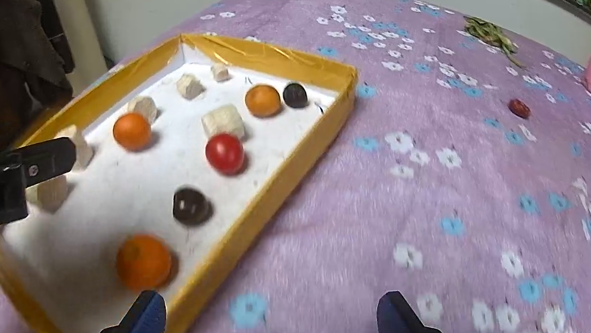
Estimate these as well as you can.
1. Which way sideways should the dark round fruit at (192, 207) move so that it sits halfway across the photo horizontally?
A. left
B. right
B
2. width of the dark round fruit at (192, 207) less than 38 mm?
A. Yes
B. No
A
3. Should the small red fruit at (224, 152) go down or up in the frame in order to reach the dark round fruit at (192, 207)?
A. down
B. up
A
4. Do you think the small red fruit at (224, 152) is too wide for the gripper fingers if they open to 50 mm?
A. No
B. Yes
A
